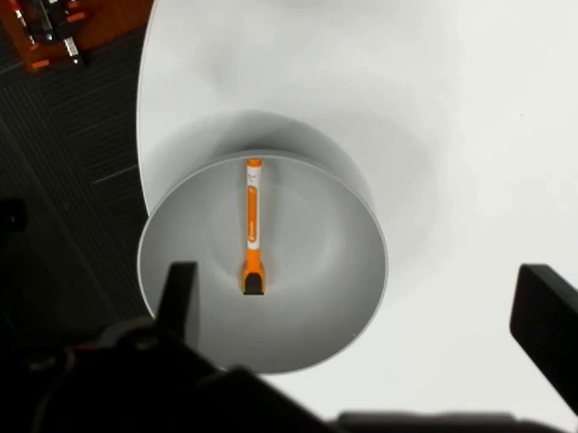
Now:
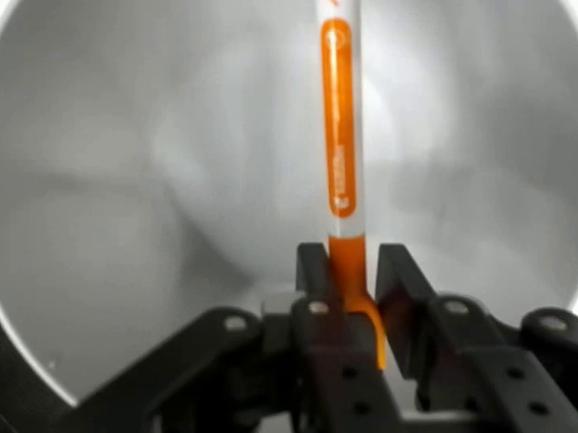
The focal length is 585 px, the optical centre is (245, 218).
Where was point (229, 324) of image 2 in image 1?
on the gripper
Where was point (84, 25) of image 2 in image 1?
[197, 180]
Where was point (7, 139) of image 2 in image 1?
[159, 221]
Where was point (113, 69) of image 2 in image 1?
[201, 189]
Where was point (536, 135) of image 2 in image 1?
[370, 252]
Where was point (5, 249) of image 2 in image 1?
[148, 261]
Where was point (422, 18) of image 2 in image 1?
[336, 191]
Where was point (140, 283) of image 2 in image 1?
hidden
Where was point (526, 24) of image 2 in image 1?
[369, 215]
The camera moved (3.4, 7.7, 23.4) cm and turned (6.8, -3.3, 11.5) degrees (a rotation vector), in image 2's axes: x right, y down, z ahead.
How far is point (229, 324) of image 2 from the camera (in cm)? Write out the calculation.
Same point in image 1: it moves with the camera, so can't triangulate
Estimated depth ≈ 11.9 cm
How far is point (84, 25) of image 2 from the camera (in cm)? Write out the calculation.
Same point in image 1: (197, 180)
Lens distortion: small
Without the rotation = (197, 180) rotated by (-6.8, 3.3, -11.5) degrees = (231, 256)
Disparity in y = 256 − 25 = 231 px
Pixels from centre = 256 − 218 = 38 px
Depth = (focal length × move down − pixels from centre × move ahead) ÷ disparity = (585 × 7.7 − 38 × 23.4) ÷ 231 = (4504.5 − 889.2) ÷ 231 = 3615.3 ÷ 231 = 15.7 cm
